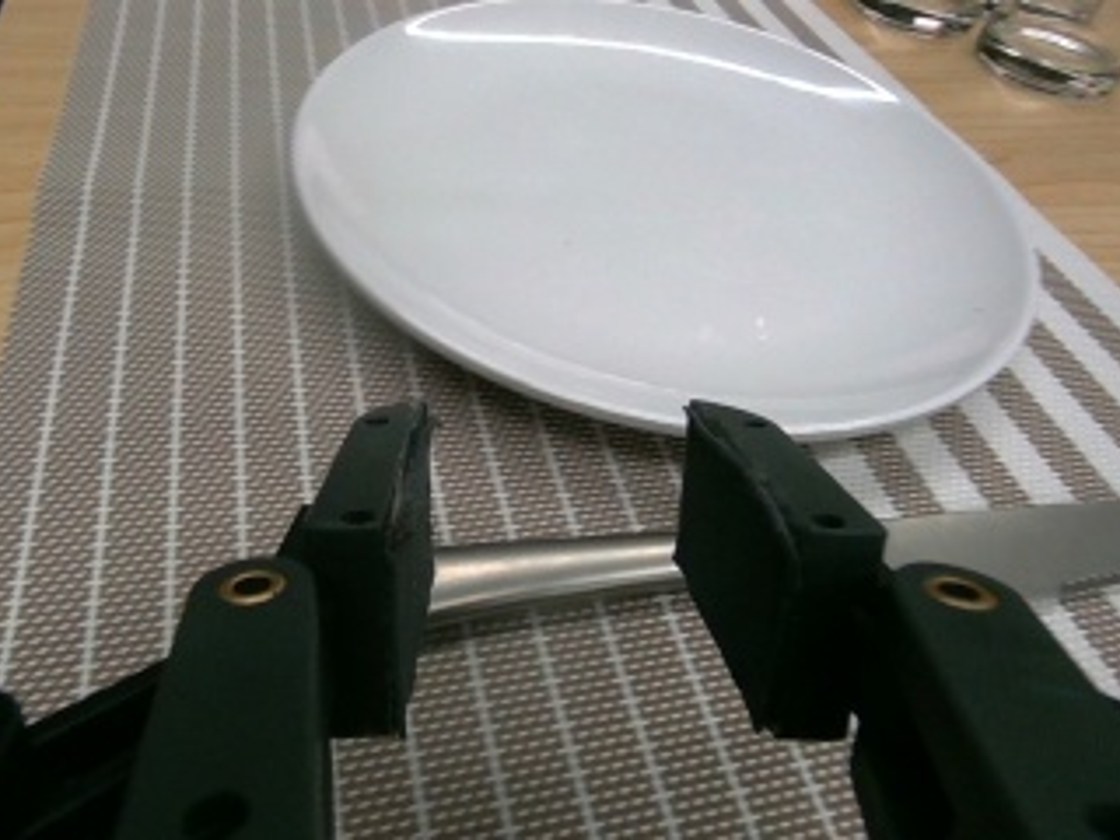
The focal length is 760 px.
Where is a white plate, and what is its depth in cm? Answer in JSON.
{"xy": [628, 201], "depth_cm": 31.8}
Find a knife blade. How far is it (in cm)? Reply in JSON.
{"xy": [1051, 551], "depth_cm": 22.2}
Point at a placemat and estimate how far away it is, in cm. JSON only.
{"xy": [197, 362], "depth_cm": 23.1}
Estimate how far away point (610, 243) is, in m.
0.301
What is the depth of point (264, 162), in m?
0.302
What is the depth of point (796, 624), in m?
0.077
